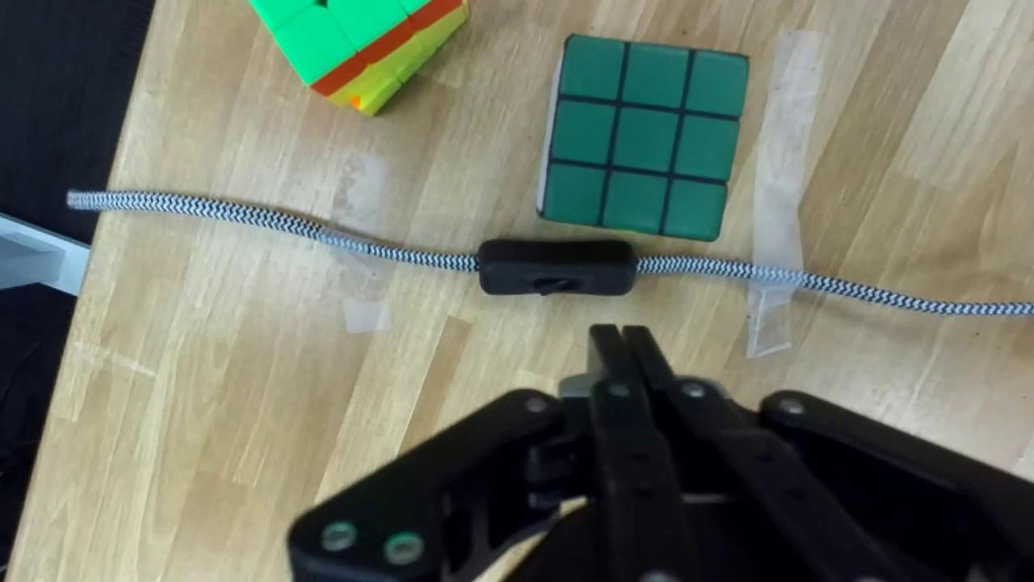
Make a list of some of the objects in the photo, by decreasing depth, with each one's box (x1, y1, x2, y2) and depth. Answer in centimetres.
clear tape strip: [331, 152, 390, 334], 23.4 cm
black and white cord: [68, 191, 1034, 316], 23.2 cm
clear tape strip: [746, 30, 822, 357], 22.6 cm
black inline cord switch: [477, 239, 637, 296], 21.7 cm
green rubik's cube: [538, 36, 749, 241], 17.5 cm
green rubik's cube: [250, 0, 469, 116], 17.5 cm

